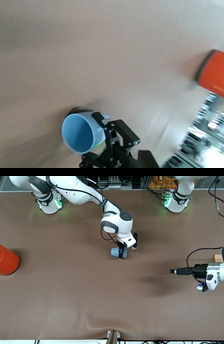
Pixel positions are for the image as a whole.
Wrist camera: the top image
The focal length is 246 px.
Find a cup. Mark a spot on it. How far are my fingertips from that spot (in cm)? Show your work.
Where the fingertips would meet: pixel (65, 163), depth: about 16.4 cm
Cup: pixel (82, 132), depth: about 51.7 cm
Forward = object depth - fingertip depth = 51.7 - 16.4 = 35.3 cm
Right of the fingertips: about 1.3 cm
Down from the fingertips: about 6.9 cm
Distance = sqrt(forward^2 + right^2 + down^2) = sqrt(35.3^2 + 1.3^2 + 6.9^2) = 36.0 cm
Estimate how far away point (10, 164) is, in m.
0.450
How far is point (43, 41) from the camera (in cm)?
36.8
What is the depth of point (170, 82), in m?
0.874
